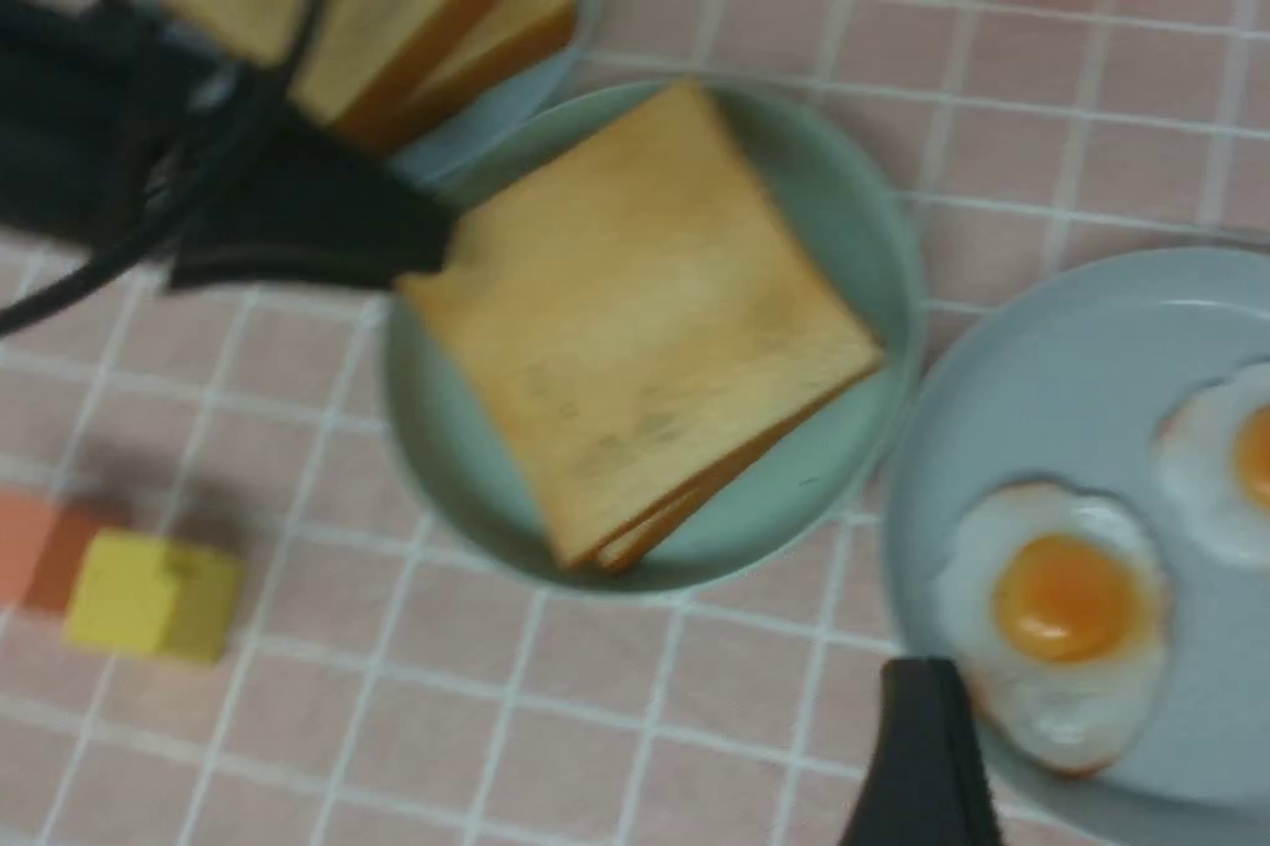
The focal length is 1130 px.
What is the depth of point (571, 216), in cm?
36.6
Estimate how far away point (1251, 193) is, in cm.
38.9
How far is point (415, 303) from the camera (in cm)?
36.6
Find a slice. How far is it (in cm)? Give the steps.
Location: (633, 310)
Edge pixels: (489, 414), (781, 217)
Span in pixels = sqrt((781 - 489)^2 + (414 - 217)^2) = 352 px
Actual span ≈ 11.1 cm
Distance = focal length * actual span / span in pixels = 1130 * 11.1 / 352 = 35.6 cm
